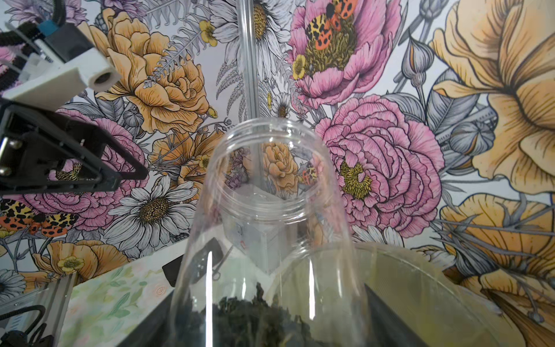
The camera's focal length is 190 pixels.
For this image, determine the depth of the point at 157,41. Round it.
about 0.56 m
Report the depth value at the point at 332,137. Round it.
about 0.53 m
depth of the point at 114,180
Round it.
about 0.19 m
whats closer to the camera the point at 504,34 or the point at 346,98
the point at 504,34
Estimate depth: the point at 59,65. Round it.
about 0.19 m
How far is the point at 440,279 from me, looking through this camera? Round it.
about 0.28 m
